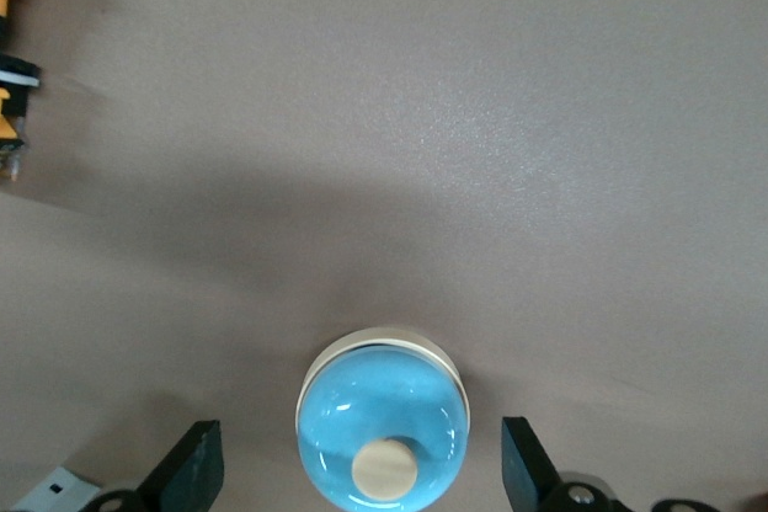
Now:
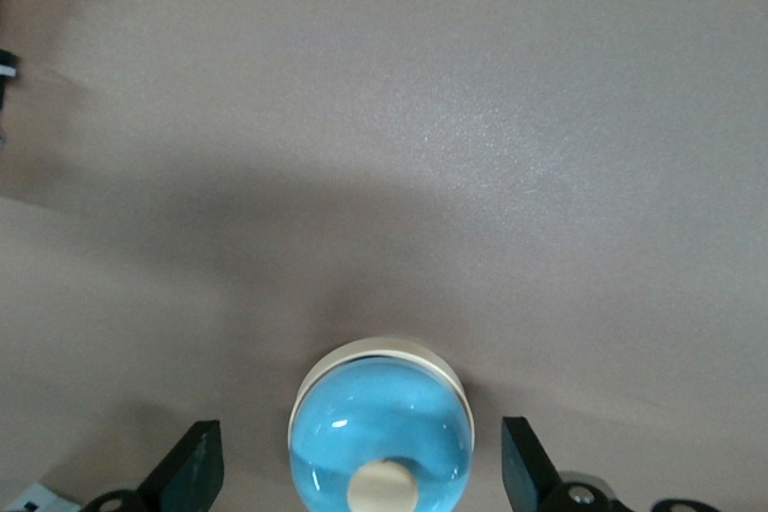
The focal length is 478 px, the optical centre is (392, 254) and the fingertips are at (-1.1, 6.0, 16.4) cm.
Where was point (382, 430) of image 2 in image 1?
[384, 413]
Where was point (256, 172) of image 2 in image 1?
[263, 174]
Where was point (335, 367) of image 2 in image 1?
[339, 355]
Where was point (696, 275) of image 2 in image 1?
[677, 266]
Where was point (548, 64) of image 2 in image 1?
[536, 69]
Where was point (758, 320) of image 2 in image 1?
[736, 308]
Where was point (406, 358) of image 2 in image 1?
[406, 346]
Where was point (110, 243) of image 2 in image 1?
[126, 241]
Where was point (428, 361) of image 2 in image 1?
[427, 349]
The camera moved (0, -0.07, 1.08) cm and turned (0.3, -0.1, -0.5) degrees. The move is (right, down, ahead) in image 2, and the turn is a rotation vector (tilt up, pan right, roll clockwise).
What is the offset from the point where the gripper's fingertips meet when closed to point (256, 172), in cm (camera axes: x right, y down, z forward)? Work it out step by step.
Match in image 1: (263, 174)
Lens distortion: small
Without the rotation = (263, 174) rotated by (-0.3, 0.1, 0.5) degrees = (265, 175)
Disparity in x = 265 - 256 = 9 px, too small to triangulate
Depth by eye ≈ 15.8 cm
Right of the camera = (x - centre x) × depth / focal length = (256 - 392) × 15.8 / 478 = -4.5 cm
Down from the camera = (y - centre y) × depth / focal length = (172 - 254) × 15.8 / 478 = -2.7 cm
Offset = (right, down, depth) - fingertips = (-4.5, -2.7, 15.8) - (-1.1, 6.0, 16.4) = (-3.4, -8.7, -0.6) cm
Between the fingers? no
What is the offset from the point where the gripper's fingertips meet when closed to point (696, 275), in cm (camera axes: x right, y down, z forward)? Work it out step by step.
Match in image 1: (677, 266)
Lens distortion: small
Without the rotation = (677, 266) rotated by (-0.3, 0.1, 0.5) degrees = (678, 271)
Disparity in x = 678 - 696 = -18 px
Pixels from centre = 678 - 392 = 286 px
Depth = (focal length × move right - pixels from centre × move ahead) / disparity = (478 × 0 - 286 × 1.08) / (-18) = (0 - 308.88) / (-18) = -308.88 / (-18) = 17.2 cm
Right of the camera = (x - centre x) × depth / focal length = (696 - 392) × 17.2 / 478 = 10.9 cm
Down from the camera = (y - centre y) × depth / focal length = (275 - 254) × 17.2 / 478 = 0.8 cm
Offset = (right, down, depth) - fingertips = (10.9, 0.8, 17.2) - (-1.1, 6.0, 16.4) = (12.0, -5.2, 0.8) cm
Between the fingers? no
